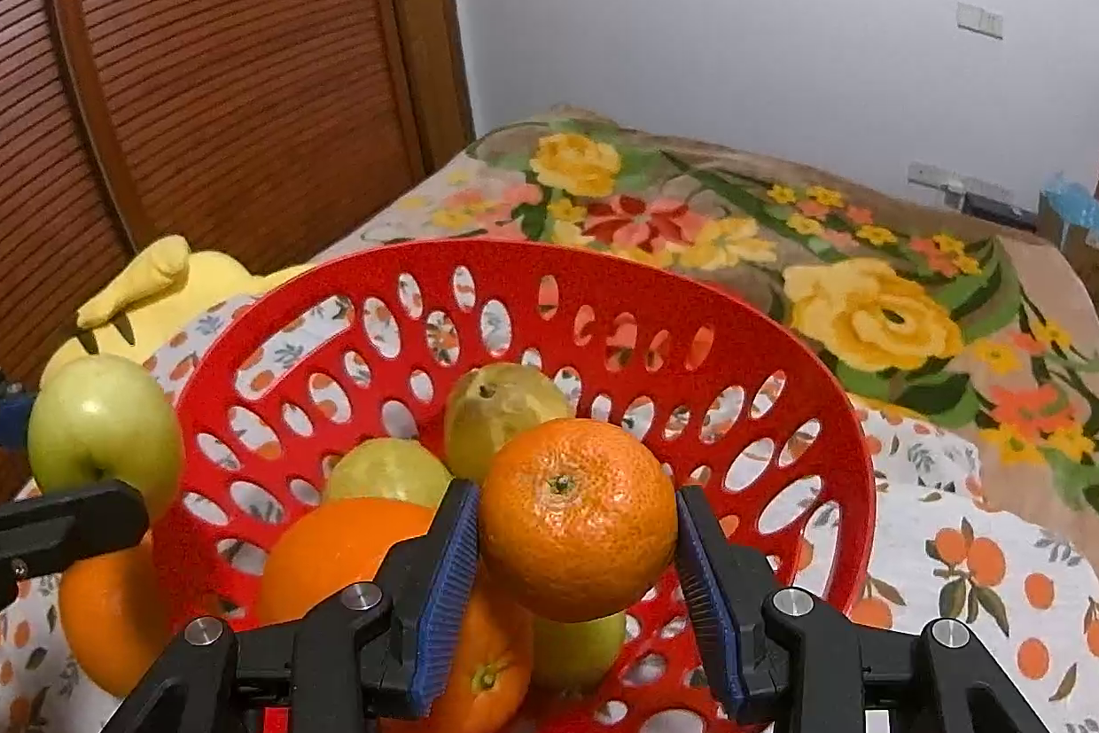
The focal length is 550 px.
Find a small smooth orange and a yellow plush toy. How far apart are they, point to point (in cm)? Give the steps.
Small smooth orange: pixel (577, 500), depth ≈ 10.3 cm
Yellow plush toy: pixel (168, 284), depth ≈ 59.1 cm
Offset in the image plane ≈ 56.9 cm
Depth offset = 59.1 - 10.3 = 48.8 cm
Total distance = √(offset in the image plane² + depth offset²) = √(56.9² + 48.8²) = 75.0 cm
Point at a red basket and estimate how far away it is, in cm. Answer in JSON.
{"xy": [689, 347], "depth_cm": 23.0}
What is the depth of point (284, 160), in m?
0.905
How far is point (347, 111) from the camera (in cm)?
101.2
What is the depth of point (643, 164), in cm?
115.7
